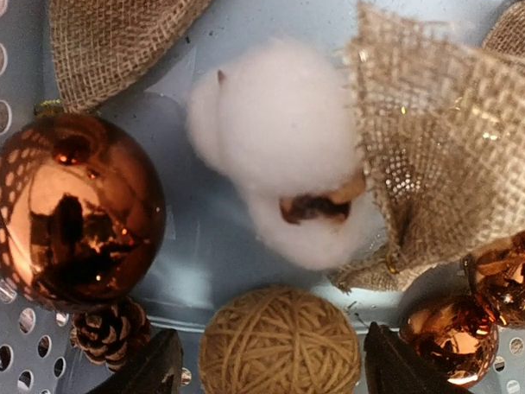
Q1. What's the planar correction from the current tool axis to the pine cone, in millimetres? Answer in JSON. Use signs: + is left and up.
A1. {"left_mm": 59, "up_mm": 6}

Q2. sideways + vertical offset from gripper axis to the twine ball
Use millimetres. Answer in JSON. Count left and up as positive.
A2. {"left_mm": -1, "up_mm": 17}

